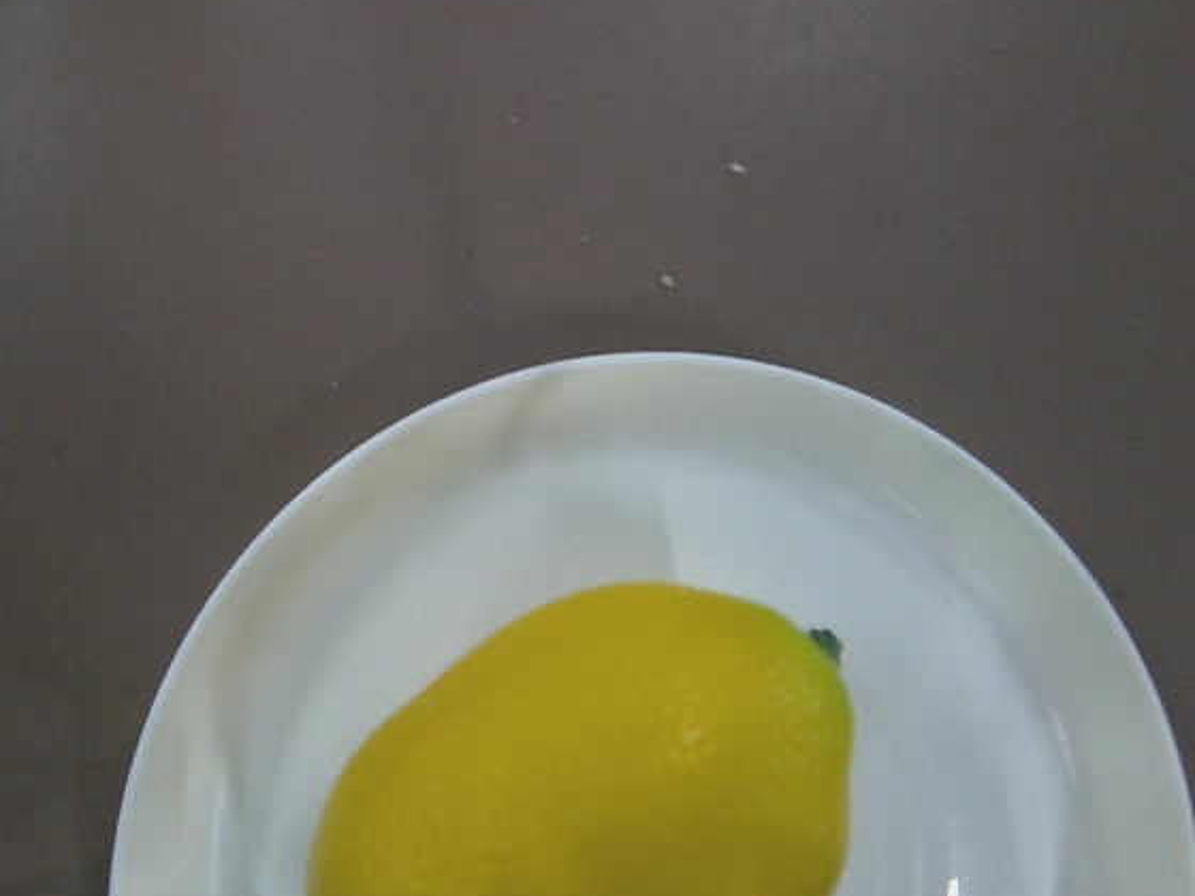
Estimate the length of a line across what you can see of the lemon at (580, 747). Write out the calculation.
True size ≈ 7.9 cm
Opposite edges: (361, 747), (850, 747)
Size in pixels = 850 - 361 = 489 px
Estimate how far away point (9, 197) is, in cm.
19.5
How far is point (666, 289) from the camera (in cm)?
19.9
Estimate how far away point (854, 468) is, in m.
0.18
